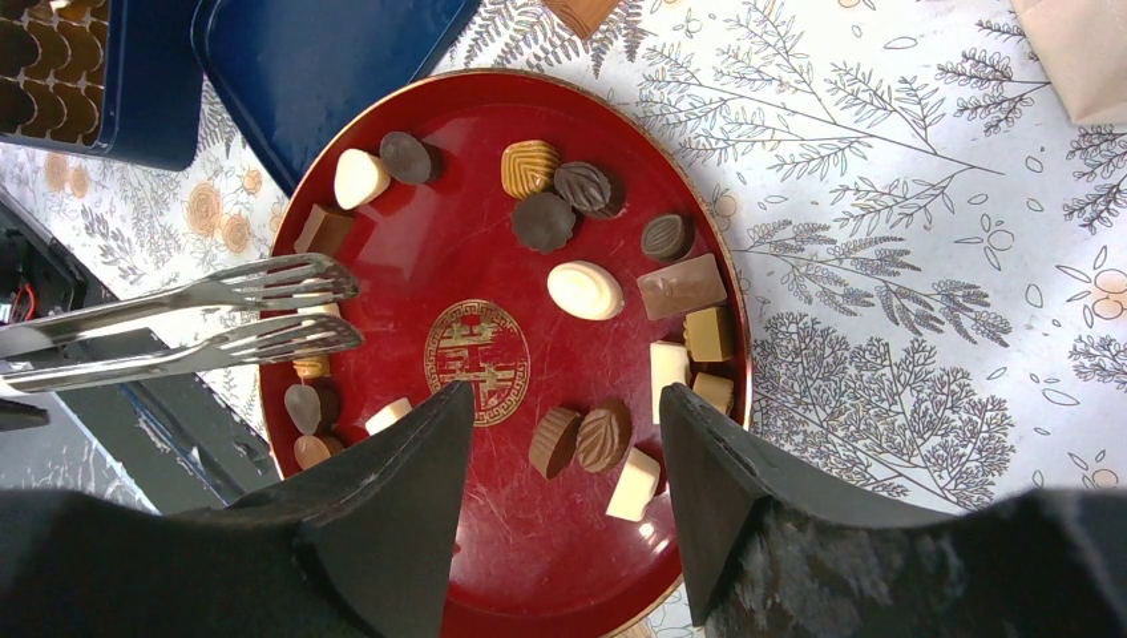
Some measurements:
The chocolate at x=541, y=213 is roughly 3 cm across.
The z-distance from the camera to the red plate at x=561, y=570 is 30 cm.
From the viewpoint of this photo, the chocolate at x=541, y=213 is 28 cm away.
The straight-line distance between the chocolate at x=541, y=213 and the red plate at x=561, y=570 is 18 cm.
